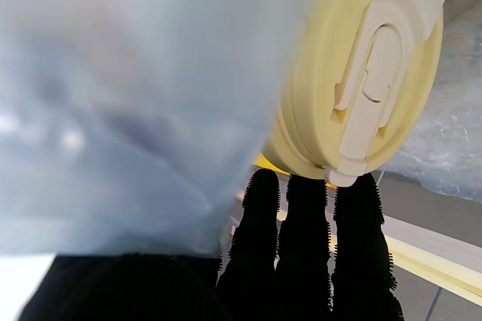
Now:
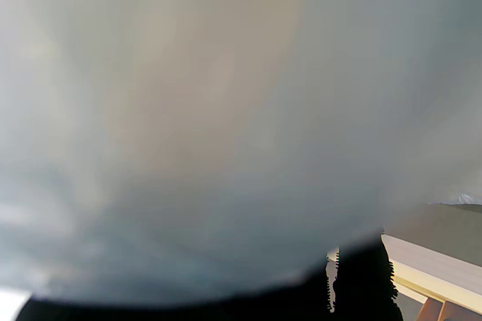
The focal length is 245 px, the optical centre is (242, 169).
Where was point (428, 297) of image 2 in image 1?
out of view
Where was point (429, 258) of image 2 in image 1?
out of view
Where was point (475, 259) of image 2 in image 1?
out of view
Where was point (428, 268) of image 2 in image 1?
out of view
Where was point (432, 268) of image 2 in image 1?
out of view
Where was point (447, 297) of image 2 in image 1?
out of view
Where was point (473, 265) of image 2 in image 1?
out of view
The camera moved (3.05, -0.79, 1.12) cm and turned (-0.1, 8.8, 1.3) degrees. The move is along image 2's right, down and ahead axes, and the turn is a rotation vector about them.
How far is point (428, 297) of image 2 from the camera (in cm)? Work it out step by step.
Match in image 1: out of view, so can't triangulate
Depth by eye ≈ 30.7 cm
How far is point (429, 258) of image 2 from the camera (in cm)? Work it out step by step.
Match in image 1: out of view, so can't triangulate
Depth by eye ≈ 32.3 cm
